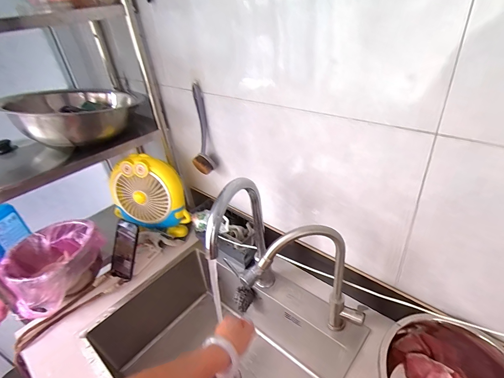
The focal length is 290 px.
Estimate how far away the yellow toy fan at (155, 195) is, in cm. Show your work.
Edges: (150, 156), (150, 229)
Physical size parallel to the image plane ≈ 23.4 cm
Size in pixels = 229 − 156 = 73 px
Distance = focal length × physical size ÷ size in pixels = 290 × 23.4 ÷ 73 = 93.0 cm
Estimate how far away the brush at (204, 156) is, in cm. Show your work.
Edges: (192, 84), (209, 173)
Physical size parallel to the image plane ≈ 24.4 cm
Size in pixels = √((209 − 192)² + (173 − 84)²) = 91 px
Distance = focal length × physical size ÷ size in pixels = 290 × 24.4 ÷ 91 = 77.8 cm
